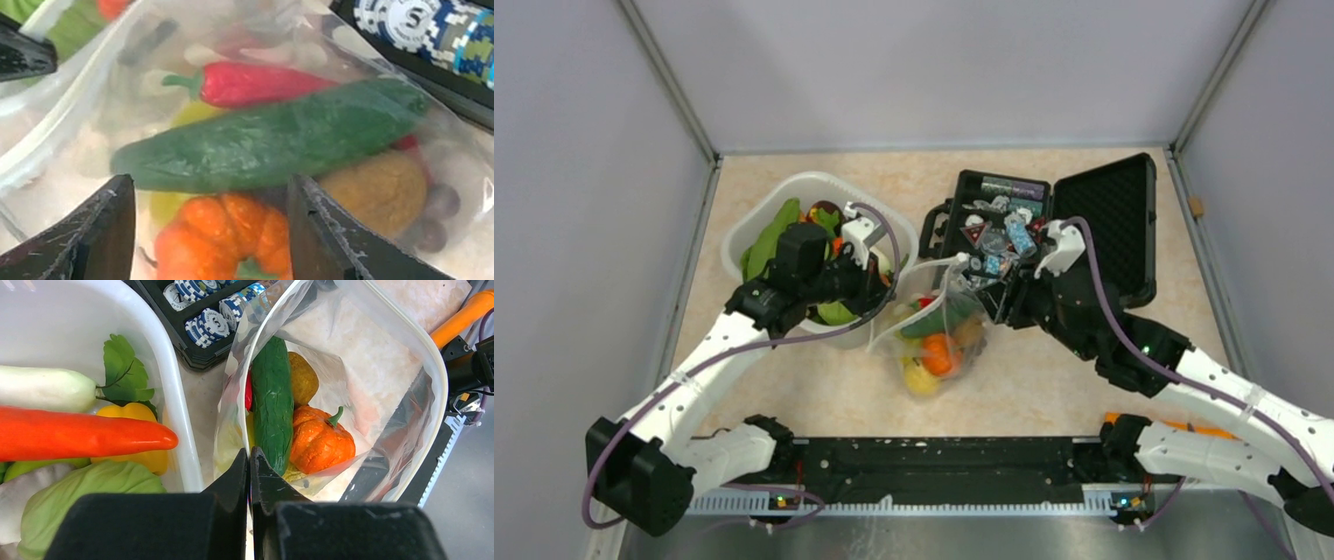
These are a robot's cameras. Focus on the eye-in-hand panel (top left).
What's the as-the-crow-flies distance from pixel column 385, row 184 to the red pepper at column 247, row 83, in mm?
Approx. 88 millimeters
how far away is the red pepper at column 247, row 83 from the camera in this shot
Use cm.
Approx. 30.2 centimeters
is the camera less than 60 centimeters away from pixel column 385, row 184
Yes
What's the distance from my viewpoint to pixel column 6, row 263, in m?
Approx. 0.090 meters
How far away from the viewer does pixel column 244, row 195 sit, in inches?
Approx. 12.0 inches
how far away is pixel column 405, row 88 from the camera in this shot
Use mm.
Approx. 303 millimeters
